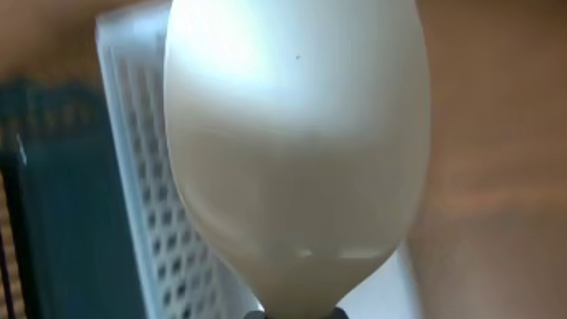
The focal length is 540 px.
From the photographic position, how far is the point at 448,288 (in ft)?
1.043

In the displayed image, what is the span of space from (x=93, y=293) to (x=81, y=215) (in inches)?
2.02

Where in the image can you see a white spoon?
(295, 93)

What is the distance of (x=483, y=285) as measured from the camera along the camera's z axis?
1.030ft

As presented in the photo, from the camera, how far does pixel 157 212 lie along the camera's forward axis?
27.9 cm

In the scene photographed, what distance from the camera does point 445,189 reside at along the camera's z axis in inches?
12.56

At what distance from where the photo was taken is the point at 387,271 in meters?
0.324

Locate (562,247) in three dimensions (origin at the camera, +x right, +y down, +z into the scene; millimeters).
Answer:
(161, 50, 306)

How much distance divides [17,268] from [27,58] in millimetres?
144

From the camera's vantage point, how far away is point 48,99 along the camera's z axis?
0.297 meters

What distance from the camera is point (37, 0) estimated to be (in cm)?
37.2

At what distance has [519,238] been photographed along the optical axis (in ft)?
1.019

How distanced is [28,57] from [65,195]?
102 millimetres

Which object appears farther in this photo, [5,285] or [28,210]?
[28,210]

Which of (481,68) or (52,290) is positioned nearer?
(481,68)

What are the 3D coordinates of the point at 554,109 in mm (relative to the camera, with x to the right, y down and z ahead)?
(157, -29, 308)
